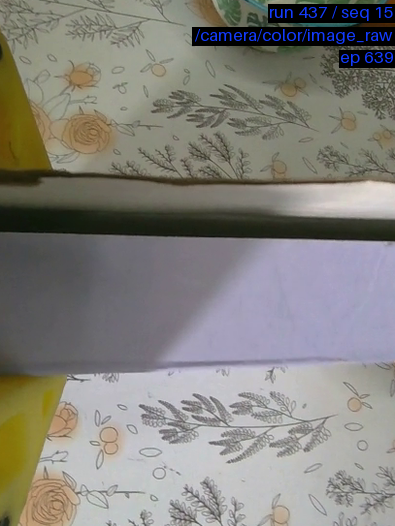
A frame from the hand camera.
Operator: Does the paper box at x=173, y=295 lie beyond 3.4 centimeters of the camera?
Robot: yes
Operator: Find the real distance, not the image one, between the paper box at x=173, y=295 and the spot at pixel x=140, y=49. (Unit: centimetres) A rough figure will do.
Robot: around 22 centimeters
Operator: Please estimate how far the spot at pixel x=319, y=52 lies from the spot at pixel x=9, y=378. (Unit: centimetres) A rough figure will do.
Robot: around 30 centimeters
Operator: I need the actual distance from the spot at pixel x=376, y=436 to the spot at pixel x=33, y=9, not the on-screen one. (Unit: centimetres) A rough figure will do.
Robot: around 33 centimeters
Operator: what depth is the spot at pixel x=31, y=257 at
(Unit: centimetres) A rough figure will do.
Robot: around 7 centimeters
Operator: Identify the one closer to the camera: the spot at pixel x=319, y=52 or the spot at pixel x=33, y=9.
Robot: the spot at pixel x=33, y=9
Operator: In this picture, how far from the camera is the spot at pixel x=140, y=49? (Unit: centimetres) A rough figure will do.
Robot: around 25 centimeters
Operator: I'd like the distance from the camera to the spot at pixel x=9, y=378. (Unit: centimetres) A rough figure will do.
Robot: around 7 centimeters
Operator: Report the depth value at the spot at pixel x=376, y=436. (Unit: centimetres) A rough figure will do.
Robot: around 22 centimeters
